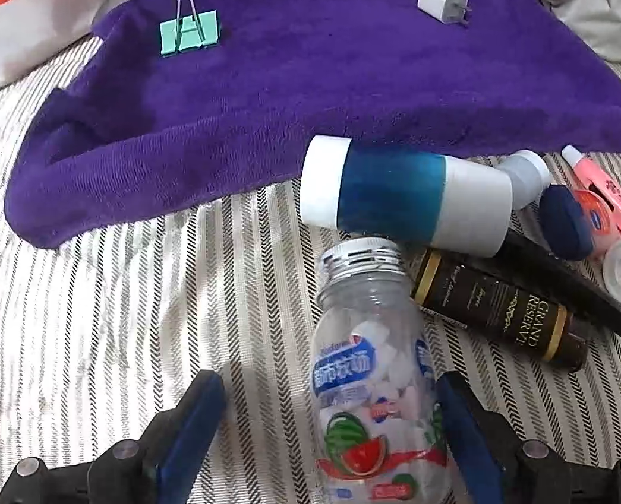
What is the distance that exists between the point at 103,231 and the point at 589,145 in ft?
0.86

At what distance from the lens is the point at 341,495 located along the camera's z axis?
8.4cm

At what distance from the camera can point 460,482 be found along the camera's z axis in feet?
0.32

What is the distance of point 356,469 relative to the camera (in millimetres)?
83

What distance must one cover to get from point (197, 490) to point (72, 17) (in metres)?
0.38

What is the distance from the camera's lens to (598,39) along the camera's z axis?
22.0cm

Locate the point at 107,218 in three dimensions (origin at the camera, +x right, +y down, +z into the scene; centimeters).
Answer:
(-9.2, -1.6, 14.7)

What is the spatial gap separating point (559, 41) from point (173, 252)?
11.70 inches

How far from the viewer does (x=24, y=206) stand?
0.12 meters

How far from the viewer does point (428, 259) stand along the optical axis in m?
0.13

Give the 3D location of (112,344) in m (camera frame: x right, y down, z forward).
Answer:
(-0.082, 0.036, 0.130)

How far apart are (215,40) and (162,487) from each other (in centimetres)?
24.8

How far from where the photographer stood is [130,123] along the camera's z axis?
17.4 cm

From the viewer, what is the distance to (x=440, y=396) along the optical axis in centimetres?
9.8

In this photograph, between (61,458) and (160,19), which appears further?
(160,19)

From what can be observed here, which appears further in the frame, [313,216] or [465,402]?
[313,216]

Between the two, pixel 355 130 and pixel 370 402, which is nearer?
pixel 370 402
